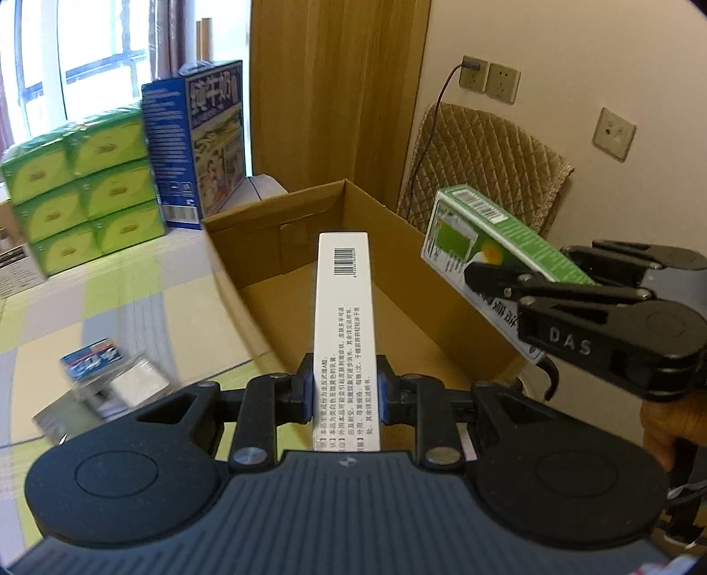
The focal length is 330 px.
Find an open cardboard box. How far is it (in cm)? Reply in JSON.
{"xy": [274, 248], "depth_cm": 44.8}
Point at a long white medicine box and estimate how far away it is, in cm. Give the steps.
Location: (343, 319)
Edges: (314, 342), (375, 341)
Span in the image = √((375 − 314)² + (342 − 341)²) = 61 px
Physical span ≈ 2.5 cm
Depth = focal length × physical span ÷ span in the image = 330 × 2.5 ÷ 61 = 13.5 cm
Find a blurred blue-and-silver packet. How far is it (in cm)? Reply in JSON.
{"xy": [106, 372], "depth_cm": 29.2}
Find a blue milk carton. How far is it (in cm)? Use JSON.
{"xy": [208, 142], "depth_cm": 49.7}
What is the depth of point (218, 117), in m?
0.507
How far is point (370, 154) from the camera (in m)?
0.886
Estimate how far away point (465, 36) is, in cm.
62.8
